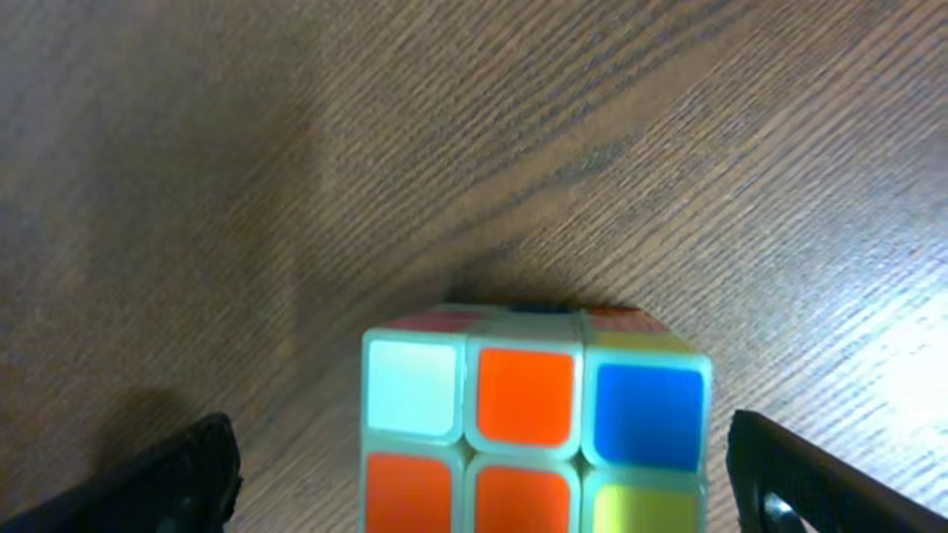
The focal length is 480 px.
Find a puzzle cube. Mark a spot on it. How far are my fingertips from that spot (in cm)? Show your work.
Where the fingertips would meet: at (468, 441), depth ~ 9.5 cm
Puzzle cube: at (522, 490), depth ~ 7.6 cm
Ahead = object depth - fingertip depth = 7.6 - 9.5 = -1.9 cm
Right of the fingertips ~ 0.9 cm
Down from the fingertips ~ 0.1 cm
Distance = sqrt(ahead**2 + right**2 + down**2) = sqrt((-1.9)**2 + 0.9**2 + 0.1**2) = 2.1 cm
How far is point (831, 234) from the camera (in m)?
0.117
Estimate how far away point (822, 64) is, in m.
0.117
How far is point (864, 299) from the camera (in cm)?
11.6
